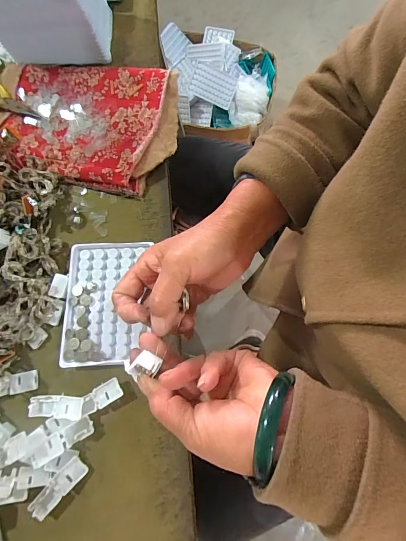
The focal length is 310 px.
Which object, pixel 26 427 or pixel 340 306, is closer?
pixel 340 306

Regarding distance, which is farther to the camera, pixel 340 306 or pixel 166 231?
pixel 166 231

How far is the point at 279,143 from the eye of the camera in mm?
266

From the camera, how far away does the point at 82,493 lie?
0.346m

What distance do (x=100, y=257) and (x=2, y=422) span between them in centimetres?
18.4

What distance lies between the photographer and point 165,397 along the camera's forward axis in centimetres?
24.7

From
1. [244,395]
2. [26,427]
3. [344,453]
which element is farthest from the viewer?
[26,427]

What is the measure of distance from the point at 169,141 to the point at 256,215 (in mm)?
180

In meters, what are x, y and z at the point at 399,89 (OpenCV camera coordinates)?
(0.115, -0.106, 0.161)

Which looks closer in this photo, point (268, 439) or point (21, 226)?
point (268, 439)

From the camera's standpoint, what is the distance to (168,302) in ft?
0.811

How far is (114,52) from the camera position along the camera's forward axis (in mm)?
415

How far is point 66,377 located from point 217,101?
77.1 centimetres

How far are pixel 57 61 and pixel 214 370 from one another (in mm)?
449

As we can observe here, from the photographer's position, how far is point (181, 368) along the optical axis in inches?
9.48

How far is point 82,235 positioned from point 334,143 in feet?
0.978

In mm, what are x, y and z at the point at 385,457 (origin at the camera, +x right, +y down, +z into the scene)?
(116, 115, 209)

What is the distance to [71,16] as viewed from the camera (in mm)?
344

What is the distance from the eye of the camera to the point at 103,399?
1.138 ft

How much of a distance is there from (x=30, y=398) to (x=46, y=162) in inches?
10.18

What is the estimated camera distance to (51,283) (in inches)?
14.47

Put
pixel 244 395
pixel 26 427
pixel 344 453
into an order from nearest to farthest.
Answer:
pixel 344 453 < pixel 244 395 < pixel 26 427

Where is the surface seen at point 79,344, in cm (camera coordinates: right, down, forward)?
(-12.6, 7.2, 35.3)
